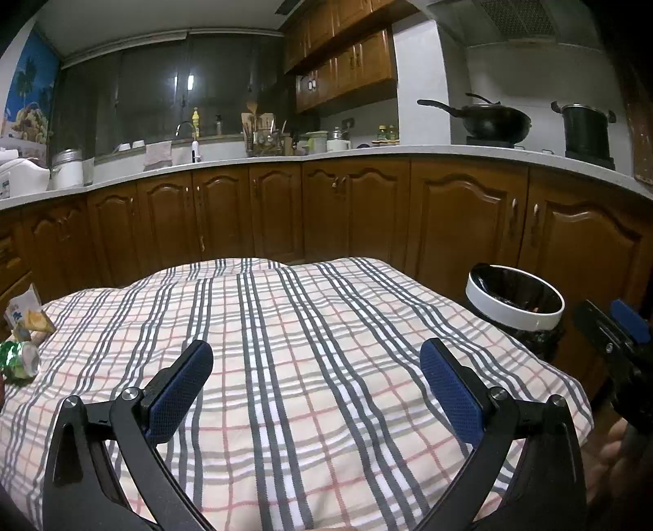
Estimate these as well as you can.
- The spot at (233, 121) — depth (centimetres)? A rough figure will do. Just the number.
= 182
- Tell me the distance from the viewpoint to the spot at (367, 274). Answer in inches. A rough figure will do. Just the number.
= 19
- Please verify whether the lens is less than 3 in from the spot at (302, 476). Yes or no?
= no
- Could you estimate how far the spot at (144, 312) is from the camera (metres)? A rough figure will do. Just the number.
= 0.35
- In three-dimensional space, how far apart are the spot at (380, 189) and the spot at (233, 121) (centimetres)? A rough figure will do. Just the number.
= 157
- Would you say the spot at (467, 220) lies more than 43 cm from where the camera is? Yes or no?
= yes
